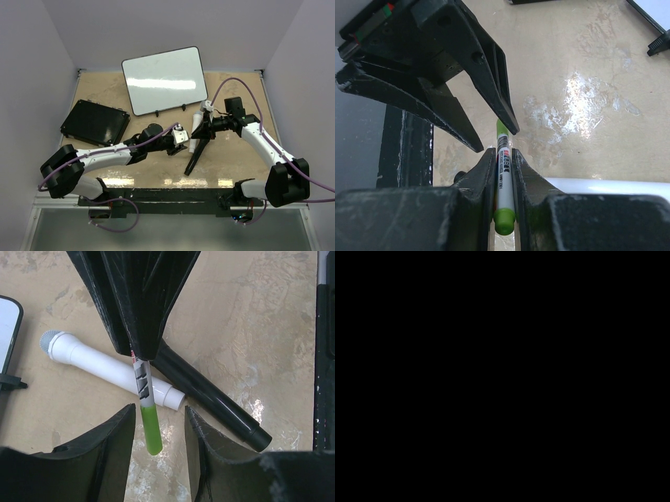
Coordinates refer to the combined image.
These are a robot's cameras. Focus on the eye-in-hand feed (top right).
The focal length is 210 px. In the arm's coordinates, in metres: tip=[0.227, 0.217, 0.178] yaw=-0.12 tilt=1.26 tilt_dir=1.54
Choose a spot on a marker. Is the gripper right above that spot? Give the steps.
Marker: at (503, 175)
Spot straight below the gripper: (504, 153)
Error right in the picture: about 0.009 m
Error up in the picture: about -0.021 m
Picture right, in the arm's axes = (cos(yaw), sin(yaw)) = (cos(-0.12), sin(-0.12)) = (0.993, -0.120)
Picture up, in the arm's axes = (-sin(yaw), cos(yaw)) = (0.120, 0.993)
Move = error right * picture right + error up * picture up = 0.009 * (0.993, -0.120) + (-0.021) * (0.120, 0.993) = (0.006, -0.022) m
Goal = tip + move = (0.227, 0.217) + (0.006, -0.022) = (0.233, 0.195) m
Length of the move = sqrt(0.006^2 + (-0.022)^2) = 0.023 m
Lined up (within 0.02 m)? 0.023 >= 0.02, so no
